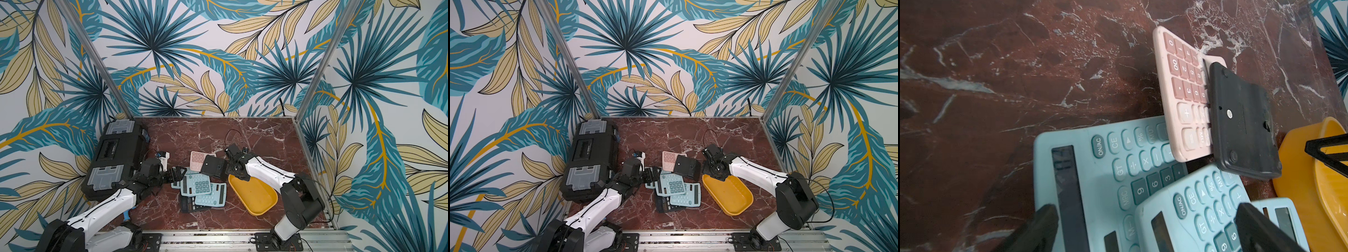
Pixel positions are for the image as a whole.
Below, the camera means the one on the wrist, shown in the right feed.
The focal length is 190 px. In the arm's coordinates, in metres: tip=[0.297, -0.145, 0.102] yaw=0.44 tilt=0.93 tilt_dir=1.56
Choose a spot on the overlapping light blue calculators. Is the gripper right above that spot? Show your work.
Overlapping light blue calculators: at (1099, 171)
Where the gripper would land: (1107, 199)
Error right in the picture ≈ -0.008 m
Error up in the picture ≈ 0.019 m
Picture right, in the arm's axes = (cos(yaw), sin(yaw)) = (cos(0.44), sin(0.44)) = (0.905, 0.426)
Picture up, in the arm's axes = (-sin(yaw), cos(yaw)) = (-0.426, 0.905)
Move = error right · picture right + error up · picture up = -0.008 · (0.905, 0.426) + 0.019 · (-0.426, 0.905) = (-0.015, 0.014) m
Goal = tip + move = (0.297, -0.145) + (-0.015, 0.014) = (0.282, -0.131) m
Distance to move = √((-0.015)² + 0.014²) = 0.021 m
Lined up (within 0.02 m)? 0.021 ≥ 0.02, so no
